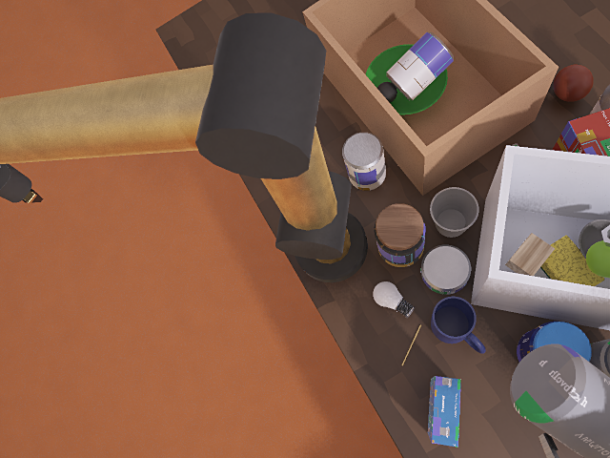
Input: What distance separates the sponge at (569, 264) from the camera?
A. 170.8 cm
B. 83.2 cm
C. 350.8 cm
Output: B
Input: Say which is more distant from the camera: point (196, 298) or the bulb at (392, 298).
A. the bulb at (392, 298)
B. point (196, 298)
Output: B
Input: closer to camera: point (231, 156) or the ball at (573, 83)?
A. the ball at (573, 83)
B. point (231, 156)
Output: B
Input: In the actual world, the bulb at (392, 298) is how far from the ball at (573, 83)?
A. 35.8 cm
B. 51.0 cm
Output: B
Input: Is the can at (364, 160) more distant from the camera than 180 cm?
A. No
B. Yes
Output: A
Input: What's the distance from my viewpoint to point (418, 54)?
A. 62.4 cm
B. 133.8 cm
C. 91.4 cm
D. 42.7 cm
Output: C
Input: Depth reading at point (17, 334)?
A. 194.2 cm
B. 105.6 cm
Output: A
Input: What's the depth to point (285, 314)?
A. 346.5 cm
B. 175.1 cm
C. 88.5 cm
Output: B
